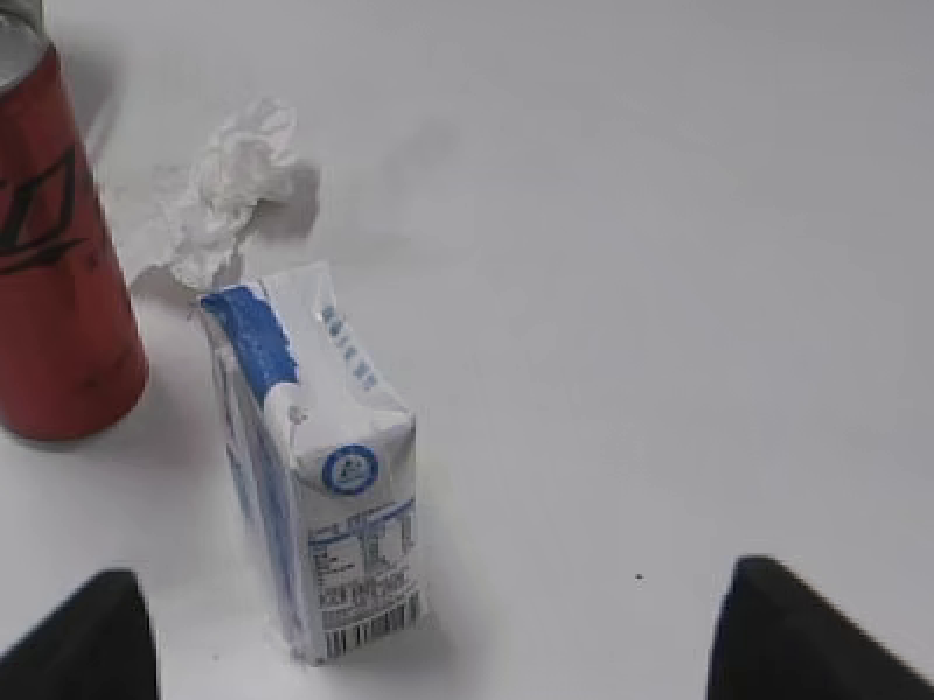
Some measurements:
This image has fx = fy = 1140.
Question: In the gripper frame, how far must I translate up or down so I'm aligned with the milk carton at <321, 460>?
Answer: 49mm down.

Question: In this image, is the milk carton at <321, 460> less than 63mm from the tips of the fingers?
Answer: No.

